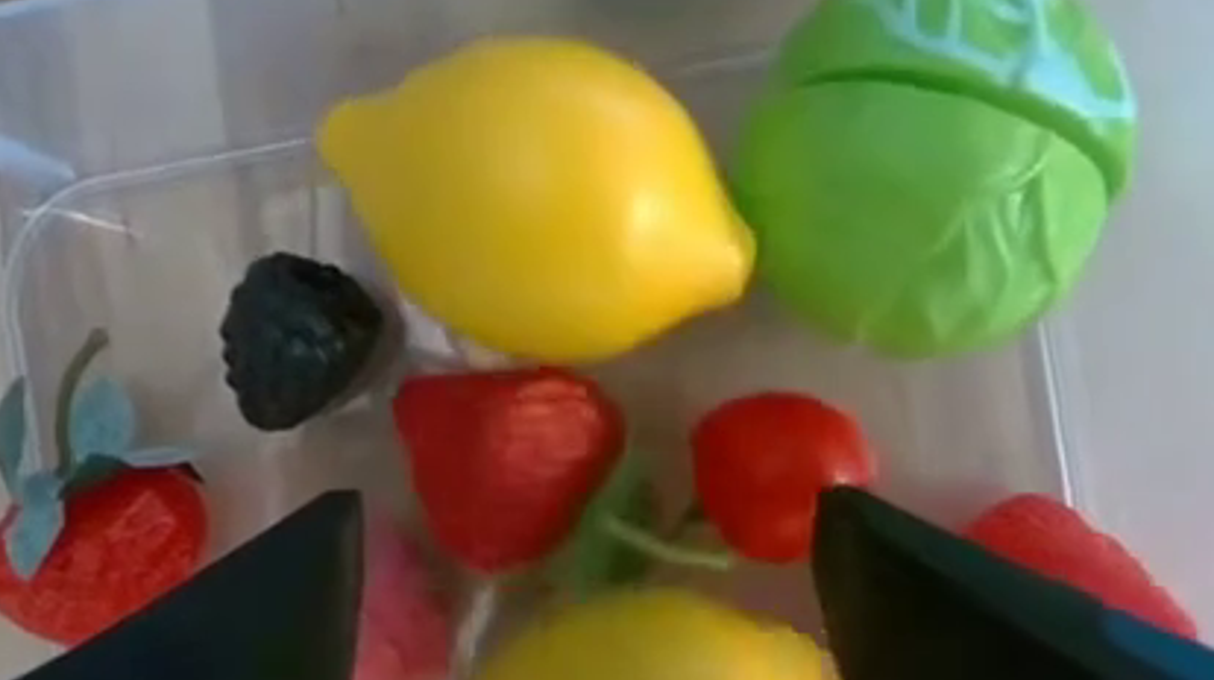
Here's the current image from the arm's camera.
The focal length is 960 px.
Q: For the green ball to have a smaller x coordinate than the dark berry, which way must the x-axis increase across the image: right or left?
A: left
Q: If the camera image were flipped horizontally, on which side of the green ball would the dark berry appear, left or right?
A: right
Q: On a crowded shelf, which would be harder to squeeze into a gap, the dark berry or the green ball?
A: the green ball
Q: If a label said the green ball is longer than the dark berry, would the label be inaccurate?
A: no
